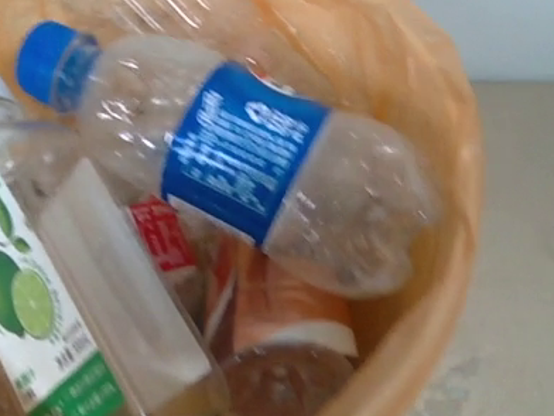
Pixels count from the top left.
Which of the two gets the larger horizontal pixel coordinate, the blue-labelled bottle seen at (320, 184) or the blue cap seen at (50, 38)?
the blue-labelled bottle
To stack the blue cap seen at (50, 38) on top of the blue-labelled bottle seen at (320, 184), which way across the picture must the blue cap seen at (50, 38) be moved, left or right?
right
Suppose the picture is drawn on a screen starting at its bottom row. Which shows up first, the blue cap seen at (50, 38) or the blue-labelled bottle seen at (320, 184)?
the blue-labelled bottle
